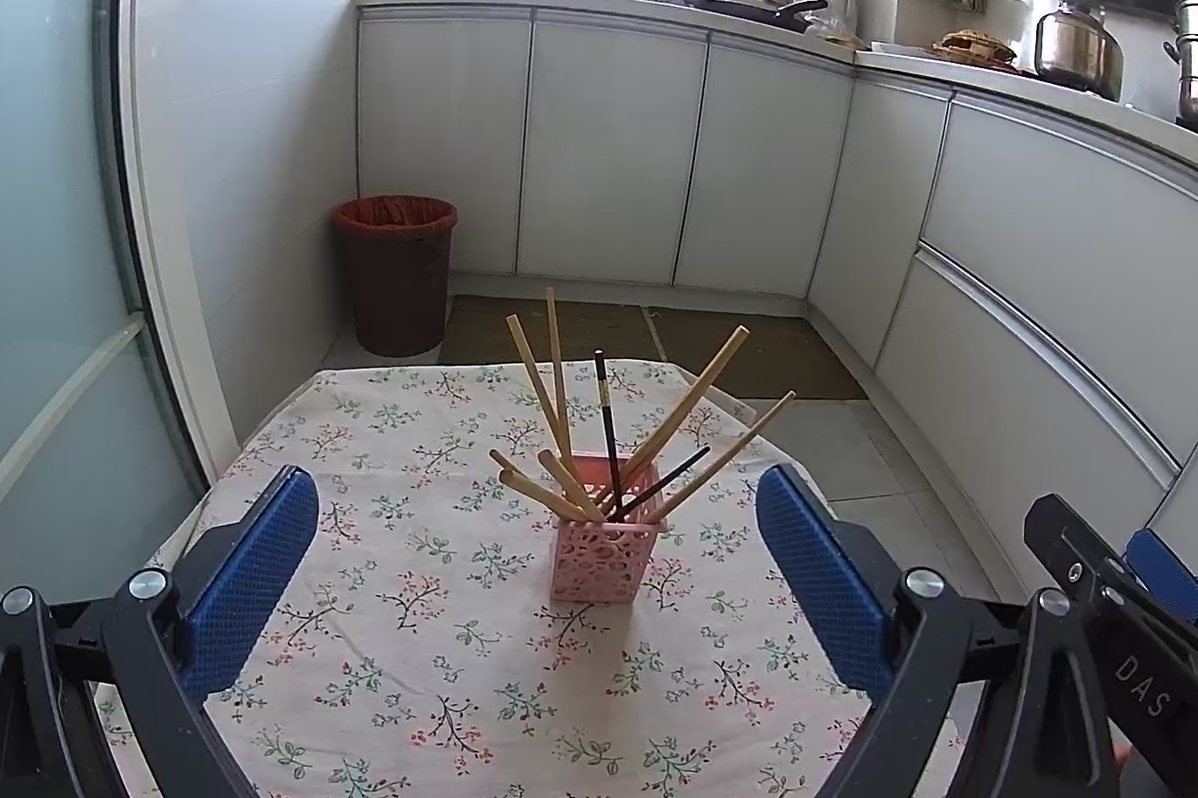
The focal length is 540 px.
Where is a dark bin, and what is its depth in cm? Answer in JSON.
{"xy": [392, 240], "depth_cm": 99.5}
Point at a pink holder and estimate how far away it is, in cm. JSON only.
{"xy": [601, 560], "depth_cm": 35.3}
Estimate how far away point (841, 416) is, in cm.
104.0
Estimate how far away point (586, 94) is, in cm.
113.0
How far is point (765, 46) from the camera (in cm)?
105.9
